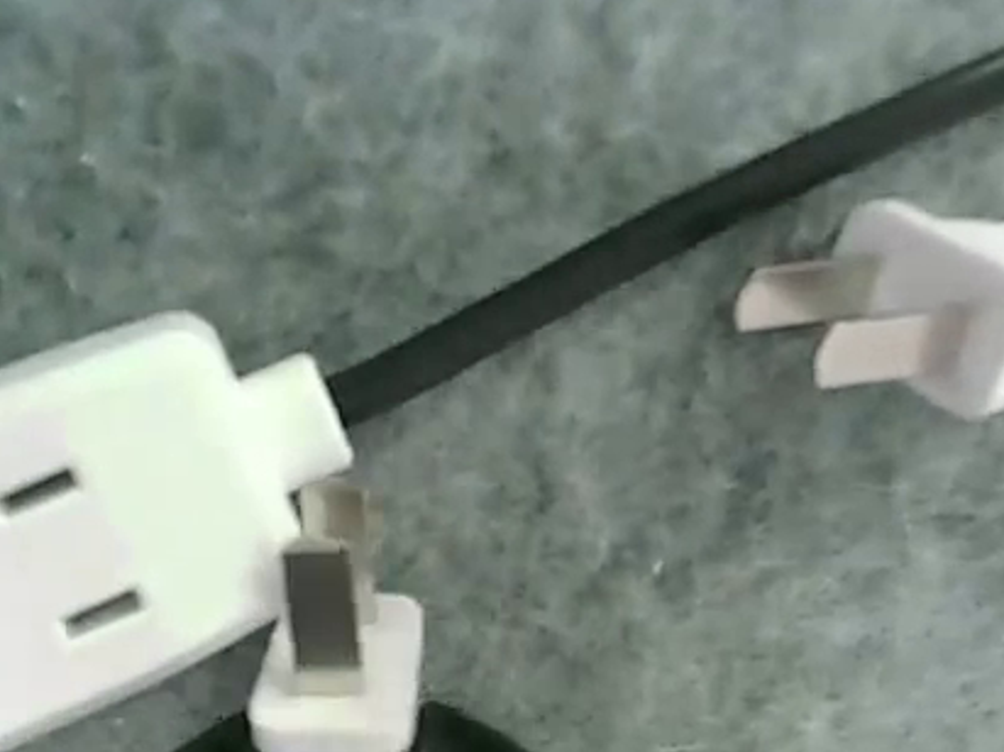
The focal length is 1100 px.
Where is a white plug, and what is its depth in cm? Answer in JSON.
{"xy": [968, 311], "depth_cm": 10.4}
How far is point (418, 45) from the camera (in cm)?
10.7
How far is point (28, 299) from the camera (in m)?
0.109
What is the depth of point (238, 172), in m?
0.108
